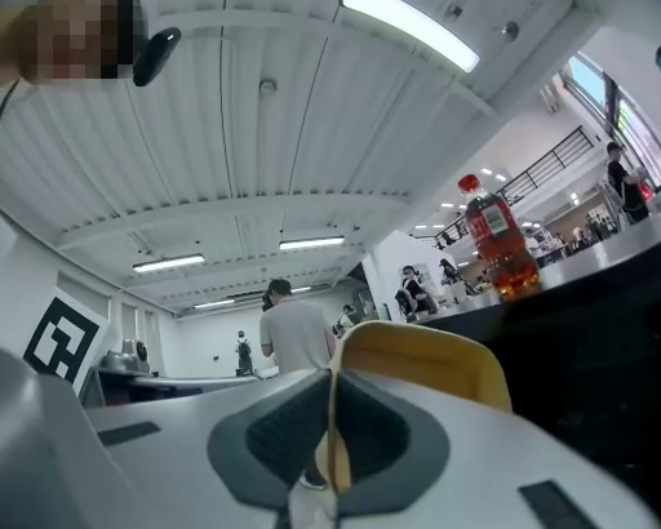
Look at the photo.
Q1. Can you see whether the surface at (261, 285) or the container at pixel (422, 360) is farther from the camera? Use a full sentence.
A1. Ranking the surface at (261, 285) and the container at pixel (422, 360) by depth, the farther comes out as the surface at (261, 285).

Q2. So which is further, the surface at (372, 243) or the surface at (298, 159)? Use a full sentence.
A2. Of the surface at (372, 243) and the surface at (298, 159), the one with the larger depth is the surface at (372, 243).

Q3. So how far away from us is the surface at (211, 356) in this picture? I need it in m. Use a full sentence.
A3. From the lens, the surface at (211, 356) is about 4.35 m away.

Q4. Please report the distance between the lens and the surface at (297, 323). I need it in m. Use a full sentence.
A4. Measured from the camera, the surface at (297, 323) is 1.21 m away.

